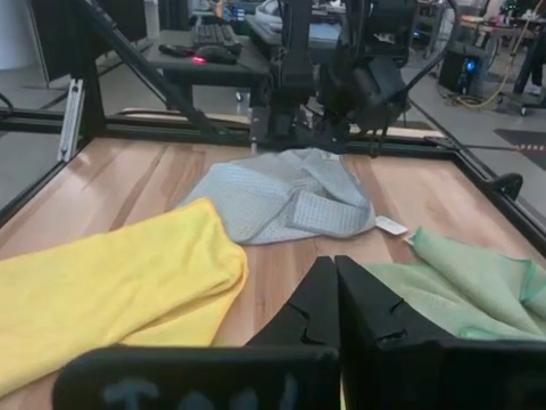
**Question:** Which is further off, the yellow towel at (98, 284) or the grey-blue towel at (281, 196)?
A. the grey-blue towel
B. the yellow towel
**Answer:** A

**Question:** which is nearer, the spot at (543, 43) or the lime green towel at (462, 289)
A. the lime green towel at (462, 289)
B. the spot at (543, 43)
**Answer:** A

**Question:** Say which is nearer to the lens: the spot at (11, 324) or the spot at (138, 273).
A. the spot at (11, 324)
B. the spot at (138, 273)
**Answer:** A

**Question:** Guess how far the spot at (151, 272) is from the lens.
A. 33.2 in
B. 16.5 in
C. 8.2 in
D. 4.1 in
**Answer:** B

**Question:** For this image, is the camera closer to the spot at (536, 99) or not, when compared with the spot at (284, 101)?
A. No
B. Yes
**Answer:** A

